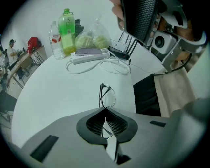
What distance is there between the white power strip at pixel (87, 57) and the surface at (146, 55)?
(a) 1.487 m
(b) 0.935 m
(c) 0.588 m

c

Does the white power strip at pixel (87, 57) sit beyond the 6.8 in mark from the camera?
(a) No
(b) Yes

b

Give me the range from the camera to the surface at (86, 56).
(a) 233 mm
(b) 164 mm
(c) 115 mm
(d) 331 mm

a

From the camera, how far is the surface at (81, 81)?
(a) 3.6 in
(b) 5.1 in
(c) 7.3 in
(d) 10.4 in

c

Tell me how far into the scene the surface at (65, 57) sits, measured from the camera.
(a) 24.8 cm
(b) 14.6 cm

a

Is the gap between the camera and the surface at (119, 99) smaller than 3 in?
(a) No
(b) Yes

a

